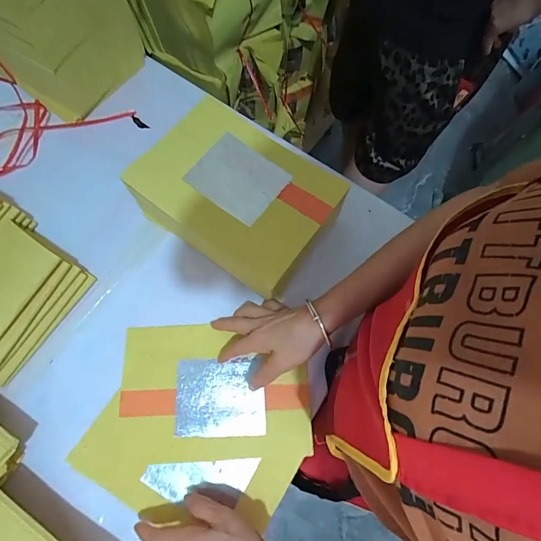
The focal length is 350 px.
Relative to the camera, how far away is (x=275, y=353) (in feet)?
1.174

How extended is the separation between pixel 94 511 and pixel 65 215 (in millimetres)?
376

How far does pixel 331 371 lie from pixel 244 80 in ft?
2.407

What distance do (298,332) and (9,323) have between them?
1.053 ft

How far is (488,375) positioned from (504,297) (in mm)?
41

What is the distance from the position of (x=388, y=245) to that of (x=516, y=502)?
0.848 feet

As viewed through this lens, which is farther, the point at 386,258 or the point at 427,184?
the point at 427,184

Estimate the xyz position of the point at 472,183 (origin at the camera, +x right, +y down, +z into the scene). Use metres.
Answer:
(0.849, -0.366, 1.459)

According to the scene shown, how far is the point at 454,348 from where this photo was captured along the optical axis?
177 mm

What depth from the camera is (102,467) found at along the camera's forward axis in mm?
396

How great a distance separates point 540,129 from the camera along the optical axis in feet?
3.093

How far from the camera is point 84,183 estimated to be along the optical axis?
50.5 cm

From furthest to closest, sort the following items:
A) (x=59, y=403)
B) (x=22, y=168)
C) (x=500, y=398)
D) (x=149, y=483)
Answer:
(x=22, y=168)
(x=59, y=403)
(x=149, y=483)
(x=500, y=398)

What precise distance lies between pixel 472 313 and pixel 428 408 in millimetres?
54

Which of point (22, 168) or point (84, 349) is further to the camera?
point (22, 168)

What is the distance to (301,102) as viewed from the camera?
119.1 centimetres

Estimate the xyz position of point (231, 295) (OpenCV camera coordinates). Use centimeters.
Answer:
(-5.3, 3.4, 47.3)

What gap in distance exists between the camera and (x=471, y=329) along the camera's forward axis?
177 millimetres

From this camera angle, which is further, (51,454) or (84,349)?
(84,349)

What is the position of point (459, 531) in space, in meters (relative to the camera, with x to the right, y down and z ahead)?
(0.084, 0.116, 0.154)

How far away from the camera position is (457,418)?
0.159m

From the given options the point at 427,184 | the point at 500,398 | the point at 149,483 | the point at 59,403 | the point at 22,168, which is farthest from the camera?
the point at 427,184

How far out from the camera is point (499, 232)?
19.2cm
